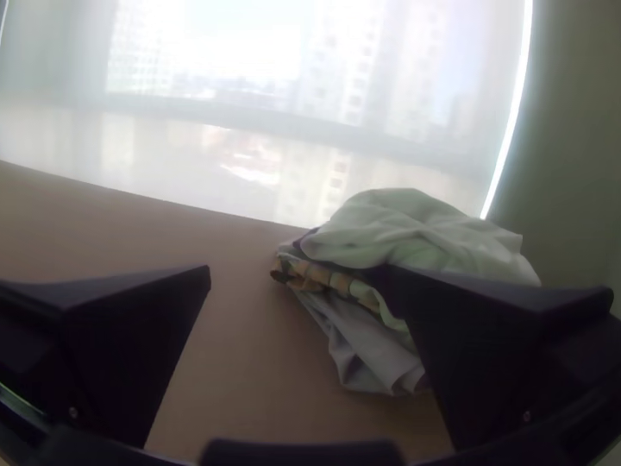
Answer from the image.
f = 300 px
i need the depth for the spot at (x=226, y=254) It's roughly 44.2cm from the lens.
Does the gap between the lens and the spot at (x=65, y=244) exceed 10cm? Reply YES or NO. YES
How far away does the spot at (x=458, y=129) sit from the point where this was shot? Estimated at 67.1cm.
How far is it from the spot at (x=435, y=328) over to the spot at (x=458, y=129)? They're about 74.9cm apart.
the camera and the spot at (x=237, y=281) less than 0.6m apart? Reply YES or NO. YES
